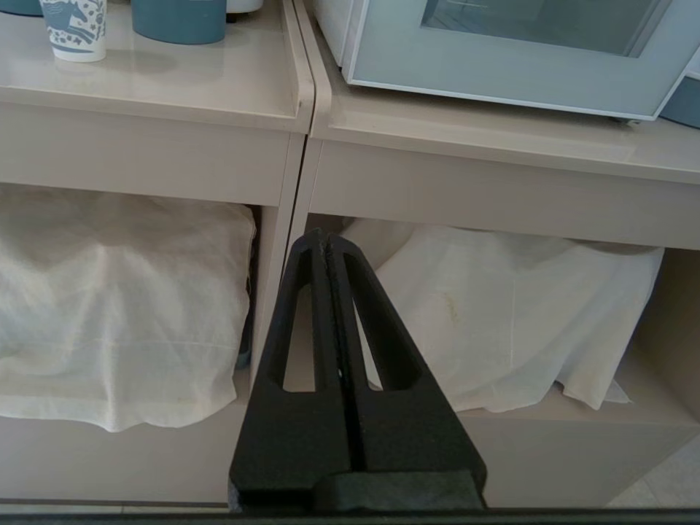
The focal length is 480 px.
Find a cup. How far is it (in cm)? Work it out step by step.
Position in the image: (74, 29)
Endpoints: (47, 31), (105, 31)
Apparent span = 105 - 47 = 58 px
Actual span: about 5.5 cm
Distance from the camera = focal length * actual span / apparent span = 480 * 5.5 / 58 = 45.5 cm
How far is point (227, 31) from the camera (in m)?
0.64
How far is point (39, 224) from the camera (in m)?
0.72
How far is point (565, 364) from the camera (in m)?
0.86
